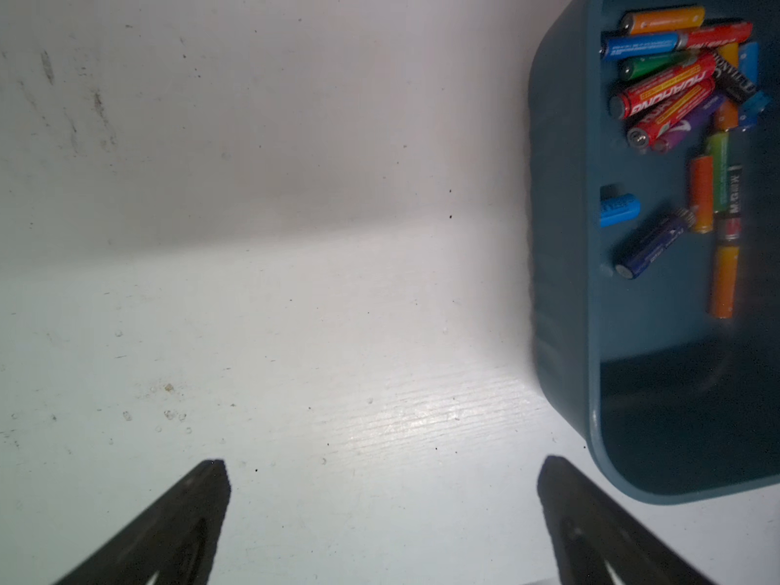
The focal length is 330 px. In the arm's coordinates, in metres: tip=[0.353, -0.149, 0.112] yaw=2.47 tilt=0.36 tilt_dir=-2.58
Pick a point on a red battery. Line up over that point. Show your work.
Red battery: pixel (665, 84)
Spot straight below the gripper: (365, 357)
Gap right in the picture ≈ 0.160 m
Gap up in the picture ≈ 0.140 m
Picture right, in the arm's axes = (cos(yaw), sin(yaw)) = (cos(2.47), sin(2.47)) = (-0.783, 0.622)
Picture up, in the arm's axes = (-sin(yaw), cos(yaw)) = (-0.622, -0.783)
Move = gap right × picture right + gap up × picture up = 0.160 × (-0.783, 0.622) + 0.140 × (-0.622, -0.783) = (-0.212, -0.010) m
Goal = tip + move = (0.353, -0.149) + (-0.212, -0.010) = (0.141, -0.159) m
Distance to move = √((-0.212)² + (-0.010)²) = 0.212 m
Already lined up (within 0.02 m)? 0.212 ≥ 0.02, so no
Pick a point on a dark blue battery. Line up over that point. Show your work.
Dark blue battery: pixel (678, 220)
Spot straight below the gripper: (365, 357)
Gap right in the picture ≈ 0.184 m
Gap up in the picture ≈ 0.074 m
Picture right, in the arm's axes = (cos(yaw), sin(yaw)) = (cos(2.47), sin(2.47)) = (-0.783, 0.622)
Picture up, in the arm's axes = (-sin(yaw), cos(yaw)) = (-0.622, -0.783)
Move = gap right × picture right + gap up × picture up = 0.184 × (-0.783, 0.622) + 0.074 × (-0.622, -0.783) = (-0.190, 0.057) m
Goal = tip + move = (0.353, -0.149) + (-0.190, 0.057) = (0.163, -0.092) m
Distance to move = √((-0.190)² + 0.057²) = 0.198 m
Already lined up (within 0.02 m)? 0.198 ≥ 0.02, so no
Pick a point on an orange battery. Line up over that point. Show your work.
Orange battery: pixel (700, 165)
Spot straight below the gripper: (365, 357)
Gap right in the picture ≈ 0.198 m
Gap up in the picture ≈ 0.104 m
Picture right, in the arm's axes = (cos(yaw), sin(yaw)) = (cos(2.47), sin(2.47)) = (-0.783, 0.622)
Picture up, in the arm's axes = (-sin(yaw), cos(yaw)) = (-0.622, -0.783)
Move = gap right × picture right + gap up × picture up = 0.198 × (-0.783, 0.622) + 0.104 × (-0.622, -0.783) = (-0.220, 0.042) m
Goal = tip + move = (0.353, -0.149) + (-0.220, 0.042) = (0.133, -0.107) m
Distance to move = √((-0.220)² + 0.042²) = 0.224 m
Already lined up (within 0.02 m)? 0.224 ≥ 0.02, so no
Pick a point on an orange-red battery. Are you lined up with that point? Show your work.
Orange-red battery: pixel (649, 21)
Spot straight below the gripper: (365, 357)
Gap right in the picture ≈ 0.153 m
Gap up in the picture ≈ 0.172 m
Picture right, in the arm's axes = (cos(yaw), sin(yaw)) = (cos(2.47), sin(2.47)) = (-0.783, 0.622)
Picture up, in the arm's axes = (-sin(yaw), cos(yaw)) = (-0.622, -0.783)
Move = gap right × picture right + gap up × picture up = 0.153 × (-0.783, 0.622) + 0.172 × (-0.622, -0.783) = (-0.227, -0.040) m
Goal = tip + move = (0.353, -0.149) + (-0.227, -0.040) = (0.126, -0.189) m
Distance to move = √((-0.227)² + (-0.040)²) = 0.230 m
Lined up (within 0.02 m)? 0.230 ≥ 0.02, so no
